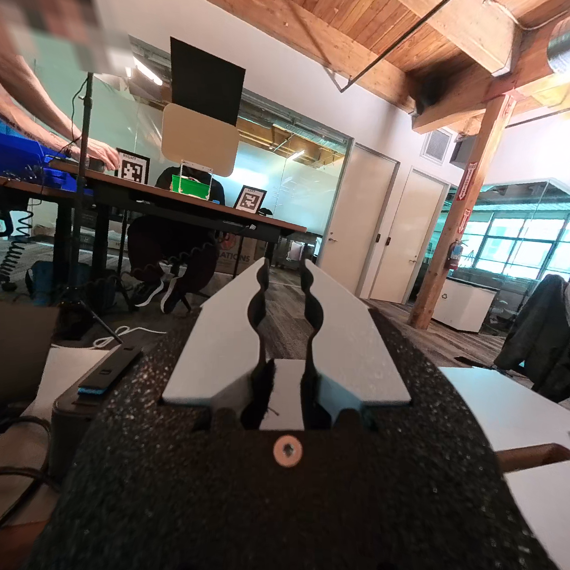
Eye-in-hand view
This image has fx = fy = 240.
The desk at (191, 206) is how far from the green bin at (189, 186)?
0.4 feet
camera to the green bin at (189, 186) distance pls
4.2 feet
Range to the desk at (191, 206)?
4.2 feet
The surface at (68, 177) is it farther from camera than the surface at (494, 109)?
Nope
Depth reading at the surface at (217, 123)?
3.7 feet
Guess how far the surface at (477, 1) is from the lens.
7.5 feet
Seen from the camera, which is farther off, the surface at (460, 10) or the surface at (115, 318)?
The surface at (460, 10)
